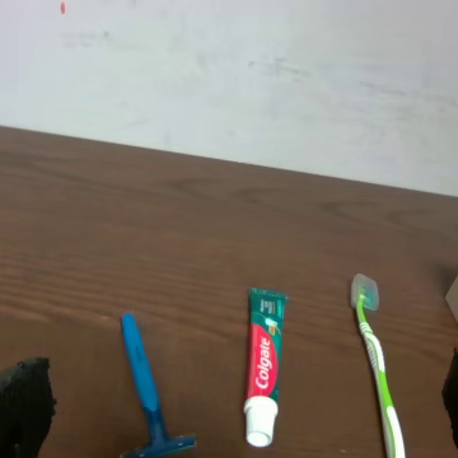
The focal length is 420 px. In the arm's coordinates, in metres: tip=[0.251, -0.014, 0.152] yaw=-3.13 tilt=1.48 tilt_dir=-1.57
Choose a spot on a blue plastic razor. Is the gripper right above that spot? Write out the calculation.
Blue plastic razor: pixel (143, 375)
Spot straight below the gripper: below the picture
Offset right in the picture ≈ -0.034 m
Offset up in the picture ≈ 0.114 m
Picture right, in the arm's axes = (cos(yaw), sin(yaw)) = (cos(-3.13), sin(-3.13)) = (-1.000, -0.012)
Picture up, in the arm's axes = (-sin(yaw), cos(yaw)) = (0.012, -1.000)
Move = offset right × picture right + offset up × picture up = -0.034 × (-1.000, -0.012) + 0.114 × (0.012, -1.000) = (0.035, -0.114) m
Target = tip + move = (0.251, -0.014) + (0.035, -0.114) = (0.286, -0.128) m
Distance to move = √(0.035² + (-0.114)²) = 0.119 m
Lined up (within 0.02 m)? 0.119 ≥ 0.02, so no
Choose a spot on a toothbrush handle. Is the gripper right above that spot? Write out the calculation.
Toothbrush handle: pixel (386, 411)
Spot straight below the gripper: below the picture
Offset right in the picture ≈ 0.131 m
Offset up in the picture ≈ 0.111 m
Picture right, in the arm's axes = (cos(yaw), sin(yaw)) = (cos(-3.13), sin(-3.13)) = (-1.000, -0.012)
Picture up, in the arm's axes = (-sin(yaw), cos(yaw)) = (0.012, -1.000)
Move = offset right × picture right + offset up × picture up = 0.131 × (-1.000, -0.012) + 0.111 × (0.012, -1.000) = (-0.130, -0.113) m
Target = tip + move = (0.251, -0.014) + (-0.130, -0.113) = (0.121, -0.127) m
Distance to move = √((-0.130)² + (-0.113)²) = 0.172 m
Lined up (within 0.02 m)? 0.172 ≥ 0.02, so no
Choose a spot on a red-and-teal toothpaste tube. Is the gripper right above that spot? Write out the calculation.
Red-and-teal toothpaste tube: pixel (267, 300)
Spot straight below the gripper: below the picture
Offset right in the picture ≈ 0.052 m
Offset up in the picture ≈ 0.205 m
Picture right, in the arm's axes = (cos(yaw), sin(yaw)) = (cos(-3.13), sin(-3.13)) = (-1.000, -0.012)
Picture up, in the arm's axes = (-sin(yaw), cos(yaw)) = (0.012, -1.000)
Move = offset right × picture right + offset up × picture up = 0.052 × (-1.000, -0.012) + 0.205 × (0.012, -1.000) = (-0.050, -0.206) m
Target = tip + move = (0.251, -0.014) + (-0.050, -0.206) = (0.201, -0.220) m
Distance to move = √((-0.050)² + (-0.206)²) = 0.212 m
Lined up (within 0.02 m)? 0.212 ≥ 0.02, so no
